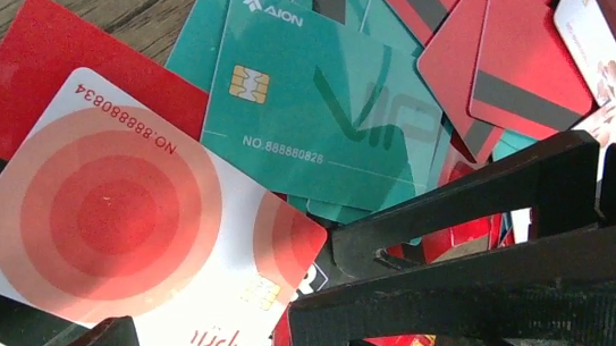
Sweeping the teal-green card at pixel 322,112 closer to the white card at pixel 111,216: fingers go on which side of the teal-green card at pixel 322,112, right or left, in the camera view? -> right
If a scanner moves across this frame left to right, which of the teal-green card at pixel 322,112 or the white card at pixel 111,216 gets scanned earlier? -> the white card
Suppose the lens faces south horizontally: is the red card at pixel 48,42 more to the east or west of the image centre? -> east
